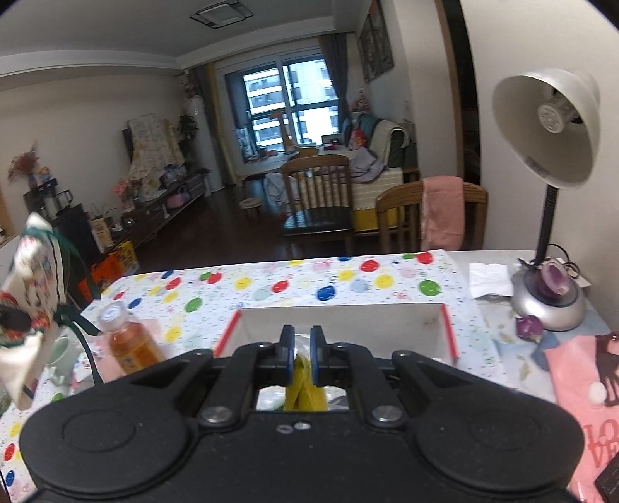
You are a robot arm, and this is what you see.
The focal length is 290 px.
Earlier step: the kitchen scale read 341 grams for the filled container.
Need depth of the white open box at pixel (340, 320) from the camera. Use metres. approximately 0.36 m
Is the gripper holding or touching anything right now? It doesn't seem to be holding anything, though something yellow is visible around its fingertips.
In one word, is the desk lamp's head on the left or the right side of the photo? Right
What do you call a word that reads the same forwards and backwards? A palindrome
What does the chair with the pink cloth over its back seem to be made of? It seems to be made of wood.
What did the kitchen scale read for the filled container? 341 grams
